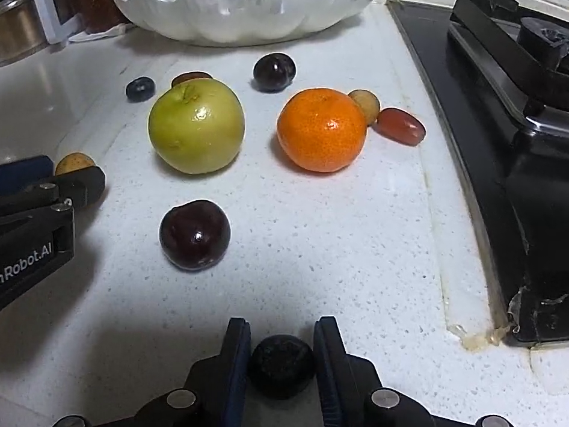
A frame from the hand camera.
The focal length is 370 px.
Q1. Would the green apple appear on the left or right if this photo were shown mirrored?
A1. Right.

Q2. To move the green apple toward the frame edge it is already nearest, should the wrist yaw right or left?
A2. Right.

